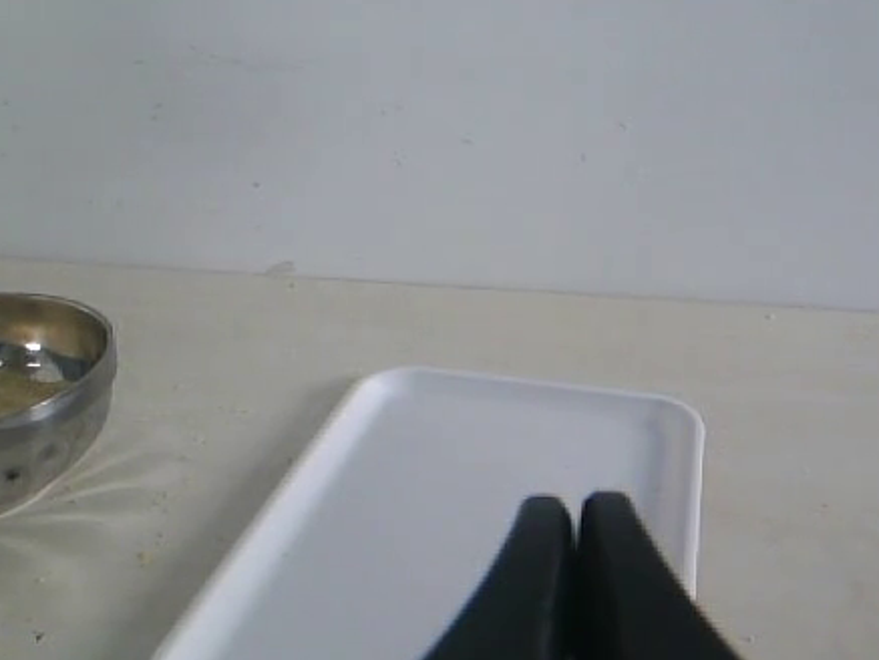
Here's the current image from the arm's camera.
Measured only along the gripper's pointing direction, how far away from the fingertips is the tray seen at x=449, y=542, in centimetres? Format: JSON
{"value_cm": 28.5}
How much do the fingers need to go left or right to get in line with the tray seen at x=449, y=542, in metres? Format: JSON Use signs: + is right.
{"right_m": -0.057}
